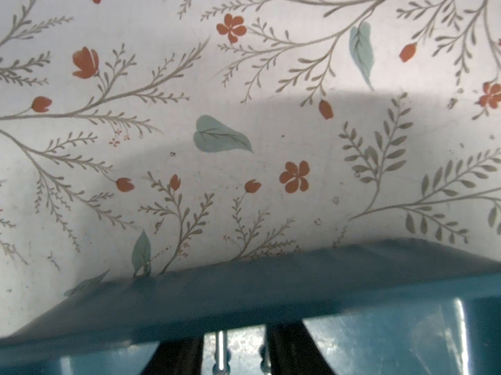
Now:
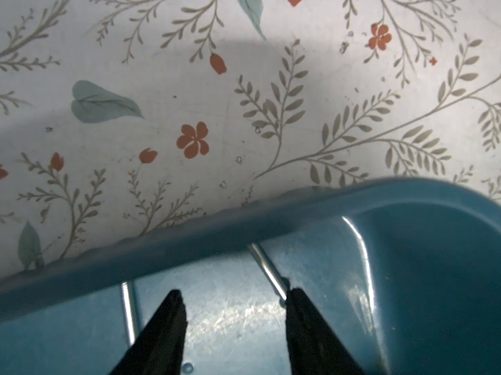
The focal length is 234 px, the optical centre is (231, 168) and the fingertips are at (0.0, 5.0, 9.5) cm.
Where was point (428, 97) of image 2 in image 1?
out of view
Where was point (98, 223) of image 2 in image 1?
[201, 240]
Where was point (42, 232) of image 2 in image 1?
[153, 241]
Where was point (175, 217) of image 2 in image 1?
[269, 246]
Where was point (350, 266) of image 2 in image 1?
[442, 325]
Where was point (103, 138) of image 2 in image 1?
[216, 166]
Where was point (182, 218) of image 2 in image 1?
[276, 248]
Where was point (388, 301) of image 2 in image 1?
[486, 368]
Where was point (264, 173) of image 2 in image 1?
[359, 215]
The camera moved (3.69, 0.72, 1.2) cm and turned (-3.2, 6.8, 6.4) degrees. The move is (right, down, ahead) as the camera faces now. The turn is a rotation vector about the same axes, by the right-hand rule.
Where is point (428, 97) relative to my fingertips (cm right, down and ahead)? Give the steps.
Same point in image 1: out of view, so can't triangulate
Depth ~ 12.3 cm
Right of the camera ~ 10.4 cm
Down from the camera ~ -3.5 cm
From the fingertips = (right, down, depth) - fingertips = (10.4, -3.5, 12.3) - (0.0, 5.0, 9.5) = (10.4, -8.5, 2.8) cm
Would the fingertips close on that exact spot? no
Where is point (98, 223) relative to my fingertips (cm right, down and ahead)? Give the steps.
Same point in image 1: (201, 240)
Lens distortion: small
With the camera's turn undone = (201, 240) rotated by (3.2, -6.8, -6.4) degrees = (181, 232)
Disparity in x = 181 - 98 = 83 px
Pixels from centre = 181 - 231 = -50 px
Depth = (focal length * move right - pixels from centre * move ahead) / disparity = (234 * 3.69 - (-50) * 1.2) / 83 = (863.46 - (-60)) / 83 = 923.46 / 83 = 11.1 cm
Right of the camera ~ -6.3 cm
Down from the camera ~ 2.4 cm
From the fingertips = (right, down, depth) - fingertips = (-6.3, 2.4, 11.1) - (0.0, 5.0, 9.5) = (-6.3, -2.6, 1.6) cm
Would the fingertips close on that exact spot? no
